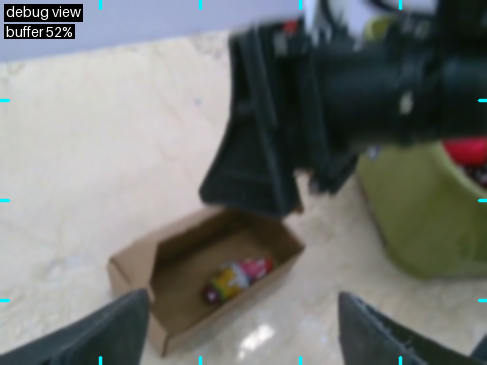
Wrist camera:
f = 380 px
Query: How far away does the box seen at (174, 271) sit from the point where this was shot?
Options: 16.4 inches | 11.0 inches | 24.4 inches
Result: 16.4 inches
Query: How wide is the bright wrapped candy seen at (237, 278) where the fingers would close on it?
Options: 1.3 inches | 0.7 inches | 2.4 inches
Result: 1.3 inches
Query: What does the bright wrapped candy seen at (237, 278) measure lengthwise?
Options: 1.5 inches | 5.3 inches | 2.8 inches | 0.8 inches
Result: 2.8 inches
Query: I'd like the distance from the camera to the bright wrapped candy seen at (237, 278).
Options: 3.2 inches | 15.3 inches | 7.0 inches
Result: 15.3 inches
